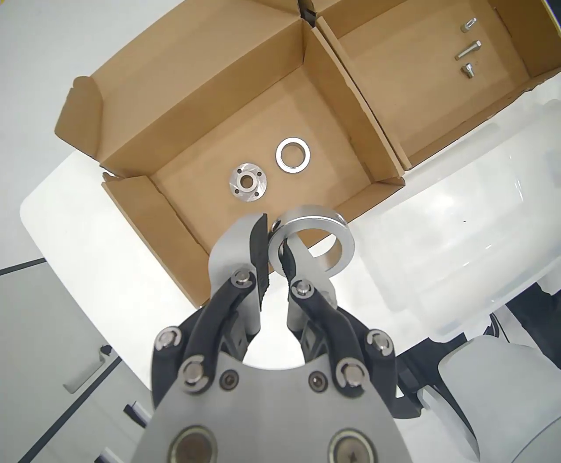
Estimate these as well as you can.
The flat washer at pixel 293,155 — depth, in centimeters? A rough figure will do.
Looks like 31 centimeters.
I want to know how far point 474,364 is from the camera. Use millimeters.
Point 474,364 sits about 373 millimeters away.
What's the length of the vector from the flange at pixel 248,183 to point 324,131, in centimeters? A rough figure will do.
Around 14 centimeters.
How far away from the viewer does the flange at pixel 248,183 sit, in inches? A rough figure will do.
Close to 12 inches.
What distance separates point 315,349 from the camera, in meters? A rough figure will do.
About 0.08 meters.
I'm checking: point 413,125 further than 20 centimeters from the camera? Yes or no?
Yes
